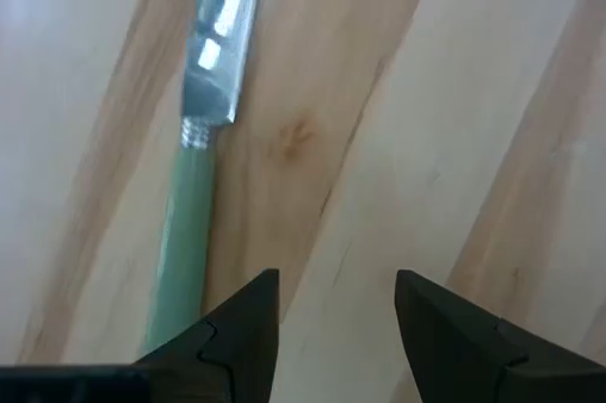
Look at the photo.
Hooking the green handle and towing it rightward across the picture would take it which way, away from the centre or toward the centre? toward the centre
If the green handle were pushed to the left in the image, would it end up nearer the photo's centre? no
